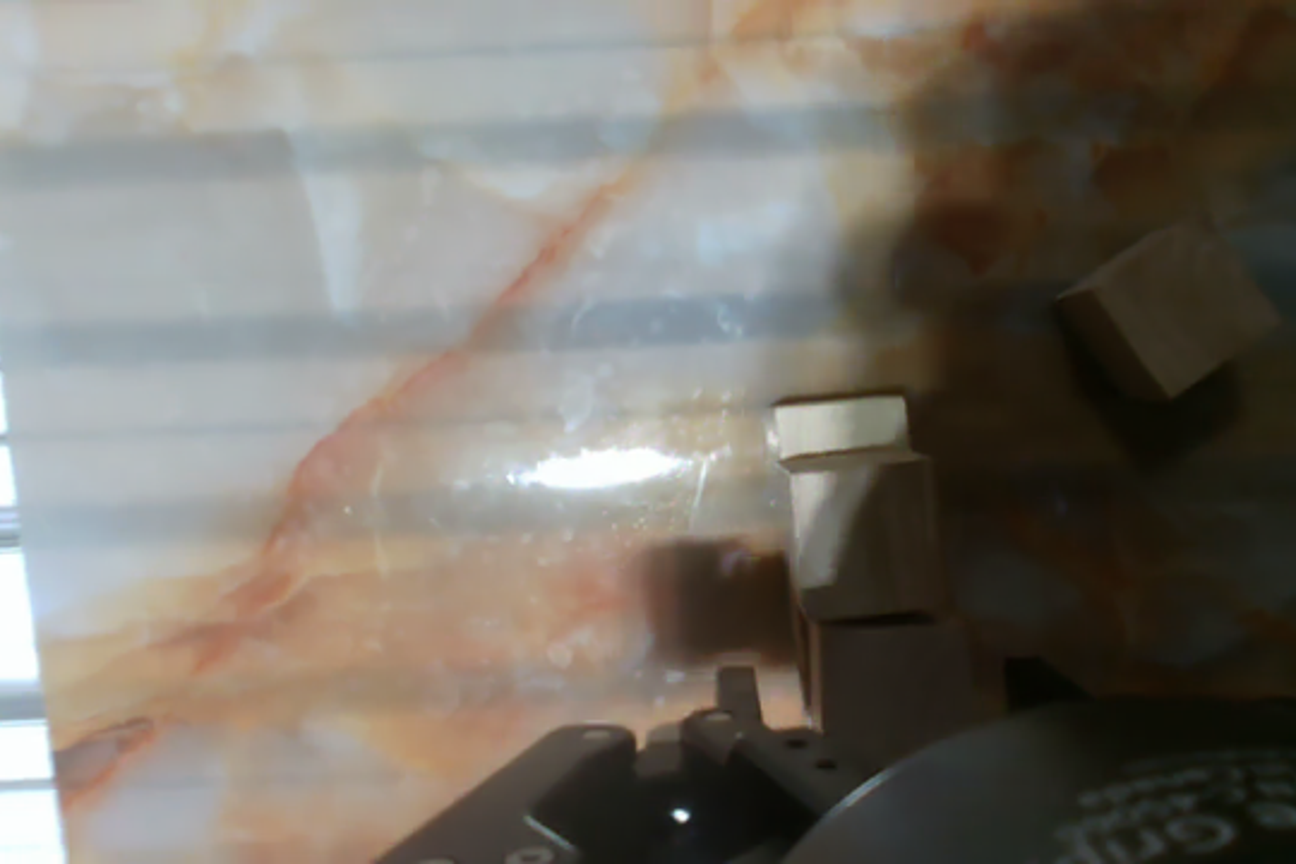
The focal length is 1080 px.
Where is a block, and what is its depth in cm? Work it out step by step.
Position in the image: (1167, 313)
Edge pixels: (1126, 250), (1210, 373)
Span in pixels = sqrt((1210 - 1126)^2 + (373 - 250)^2) = 149 px
Actual span ≈ 3.2 cm
Distance from the camera = focal length * actual span / span in pixels = 1080 * 3.2 / 149 = 23.2 cm
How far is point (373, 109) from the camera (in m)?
0.267
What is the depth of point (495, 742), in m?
0.277
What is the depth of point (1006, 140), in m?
0.265
